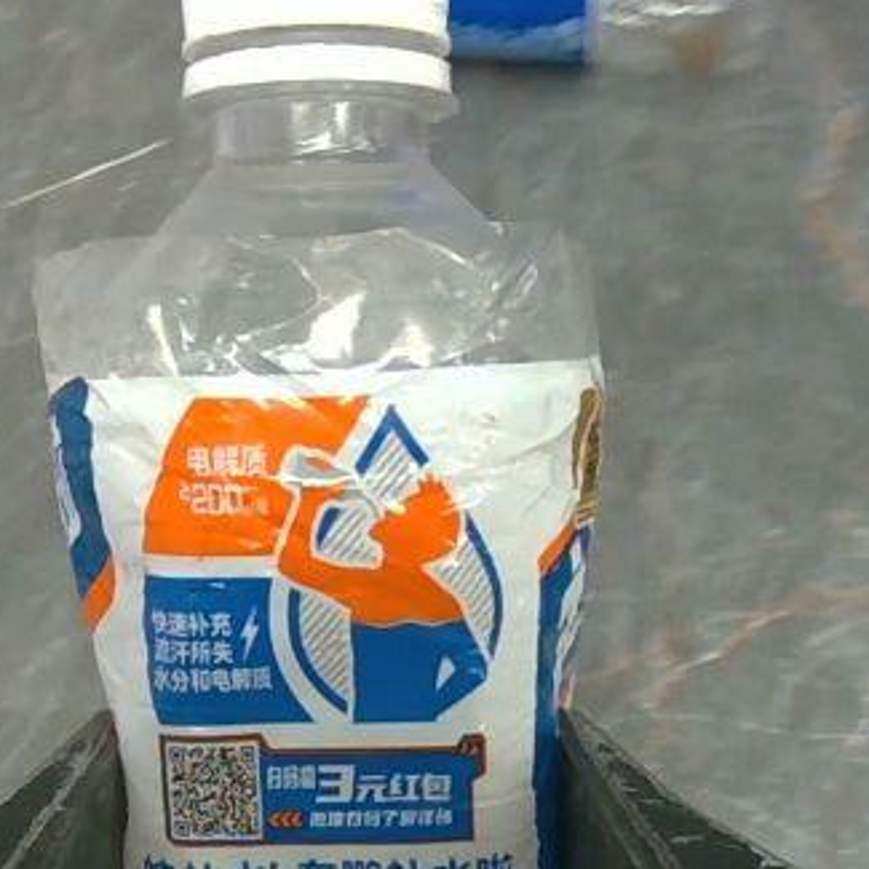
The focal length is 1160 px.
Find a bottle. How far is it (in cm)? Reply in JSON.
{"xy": [324, 386], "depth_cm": 11.0}
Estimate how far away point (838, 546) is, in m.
0.35
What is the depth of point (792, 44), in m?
0.46
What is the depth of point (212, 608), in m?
0.11
